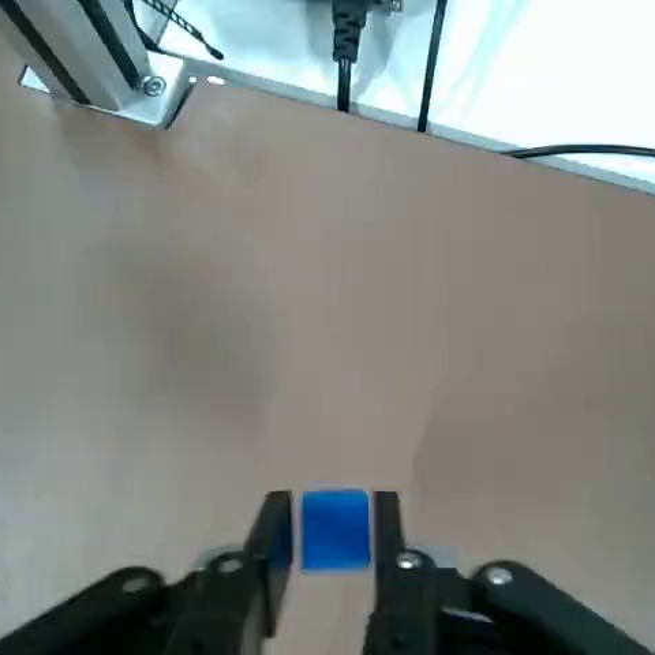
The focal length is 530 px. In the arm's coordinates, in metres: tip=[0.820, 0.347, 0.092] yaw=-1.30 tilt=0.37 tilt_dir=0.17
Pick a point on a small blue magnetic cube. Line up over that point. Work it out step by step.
Small blue magnetic cube: pixel (333, 527)
Spot straight below the gripper: (335, 514)
Gap right in the image ~ -0.001 m
Gap up in the image ~ -0.003 m
Image right, in the arm's axes = (cos(yaw), sin(yaw)) = (cos(-1.30), sin(-1.30)) = (0.267, -0.964)
Image up, in the arm's axes = (-sin(yaw), cos(yaw)) = (0.964, 0.267)
Move = gap right * image right + gap up * image up = -0.001 * (0.267, -0.964) + (-0.003) * (0.964, 0.267) = (-0.003, 0.000) m
Target = tip + move = (0.820, 0.347) + (-0.003, 0.000) = (0.817, 0.347) m
Distance to move = sqrt((-0.003)**2 + 0.000**2) = 0.003 m
Lined up before the move (within 0.02 m)? 0.003 < 0.02, so yes
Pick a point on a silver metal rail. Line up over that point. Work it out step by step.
Silver metal rail: pixel (92, 62)
Spot straight below the gripper: (335, 514)
Gap right in the image ~ -0.111 m
Gap up in the image ~ 0.188 m
Image right, in the arm's axes = (cos(yaw), sin(yaw)) = (cos(-1.30), sin(-1.30)) = (0.267, -0.964)
Image up, in the arm's axes = (-sin(yaw), cos(yaw)) = (0.964, 0.267)
Move = gap right * image right + gap up * image up = -0.111 * (0.267, -0.964) + 0.188 * (0.964, 0.267) = (0.152, 0.157) m
Target = tip + move = (0.820, 0.347) + (0.152, 0.157) = (0.972, 0.504) m
Distance to move = sqrt(0.152**2 + 0.157**2) = 0.219 m
Lined up before the move (within 0.02 m)? 0.219 >= 0.02, so no
